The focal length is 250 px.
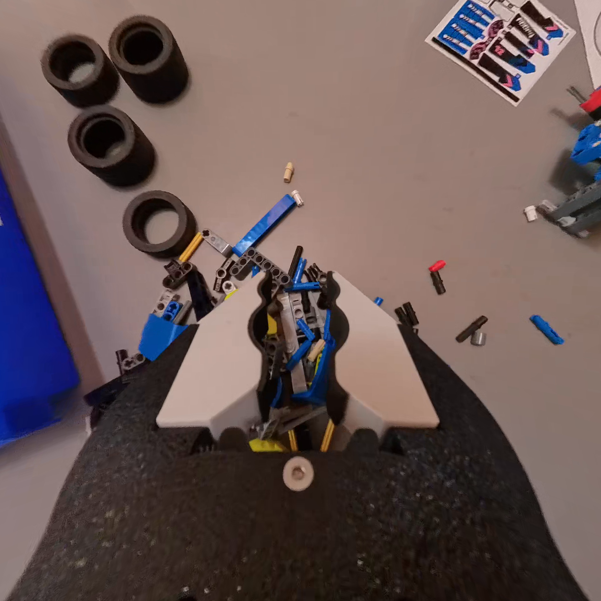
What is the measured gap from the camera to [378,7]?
0.629 ft

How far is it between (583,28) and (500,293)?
8.41 inches

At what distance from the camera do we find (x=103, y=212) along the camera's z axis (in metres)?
0.177

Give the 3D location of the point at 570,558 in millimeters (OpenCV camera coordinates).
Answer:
(175, 167, 164)

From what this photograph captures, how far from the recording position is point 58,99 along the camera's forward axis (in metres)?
0.182

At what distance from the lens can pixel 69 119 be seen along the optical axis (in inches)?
7.14

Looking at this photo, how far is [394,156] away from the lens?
18.3 centimetres

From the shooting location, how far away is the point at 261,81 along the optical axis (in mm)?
186

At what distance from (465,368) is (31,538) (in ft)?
0.989

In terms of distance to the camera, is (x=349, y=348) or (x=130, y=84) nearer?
(x=349, y=348)

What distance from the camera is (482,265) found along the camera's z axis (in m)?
0.178

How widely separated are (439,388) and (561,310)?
178 mm

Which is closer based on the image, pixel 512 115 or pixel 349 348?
pixel 349 348

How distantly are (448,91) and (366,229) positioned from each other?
123 millimetres

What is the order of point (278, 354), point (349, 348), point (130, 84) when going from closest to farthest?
point (349, 348) < point (278, 354) < point (130, 84)

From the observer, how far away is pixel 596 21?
0.187m

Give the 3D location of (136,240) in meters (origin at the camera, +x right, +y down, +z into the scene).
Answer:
(-0.105, -0.038, 0.161)

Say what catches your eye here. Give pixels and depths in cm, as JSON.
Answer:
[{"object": "long blue beam", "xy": [268, 224], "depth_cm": 17.1}, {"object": "blue bin", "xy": [29, 325], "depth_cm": 14.7}]
